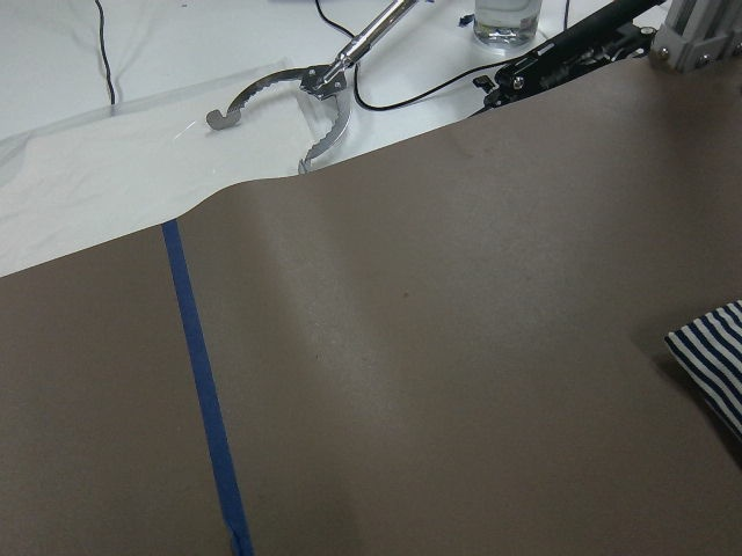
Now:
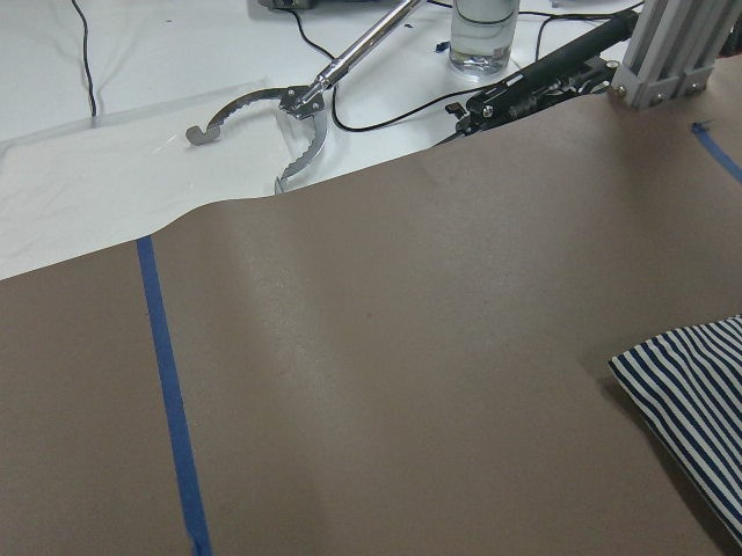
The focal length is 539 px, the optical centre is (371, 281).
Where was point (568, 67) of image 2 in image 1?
[601, 35]
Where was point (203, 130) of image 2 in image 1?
[223, 114]
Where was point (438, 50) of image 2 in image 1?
[462, 24]
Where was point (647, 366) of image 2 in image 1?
[707, 341]
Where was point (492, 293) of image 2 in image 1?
[534, 269]
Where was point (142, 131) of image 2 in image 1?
[161, 117]
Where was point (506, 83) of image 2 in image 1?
[536, 53]
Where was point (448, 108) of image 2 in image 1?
[475, 81]
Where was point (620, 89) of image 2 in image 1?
[663, 51]
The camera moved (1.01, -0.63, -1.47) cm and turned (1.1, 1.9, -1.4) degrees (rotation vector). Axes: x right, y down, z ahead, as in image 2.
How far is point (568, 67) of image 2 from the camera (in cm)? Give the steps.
In image 1: (601, 35)
Lens distortion: small
With the camera's turn undone = (601, 35) rotated by (-1.1, -1.9, 1.4) degrees = (584, 56)
Disparity in x = 584 - 568 = 16 px
Pixels from centre = 584 - 371 = 213 px
Depth = (focal length × move right - pixels from centre × move ahead) / disparity = (539 × 1.01 - 213 × (-1.47)) / 16 = (544.39 - (-313.11)) / 16 = 857.5 / 16 = 53.6 cm
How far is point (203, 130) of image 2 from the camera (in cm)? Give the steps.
In image 1: (223, 114)
Lens distortion: small
With the camera's turn undone = (223, 114) rotated by (-1.1, -1.9, 1.4) degrees = (209, 120)
Disparity in y = 120 - 130 = -10 px
Pixels from centre = 120 - 281 = -161 px
Depth = (focal length × move down - pixels from centre × move ahead) / disparity = (539 × (-0.63) - (-161) × (-1.47)) / (-10) = (-339.57 - 236.67) / (-10) = -576.24 / (-10) = 57.6 cm
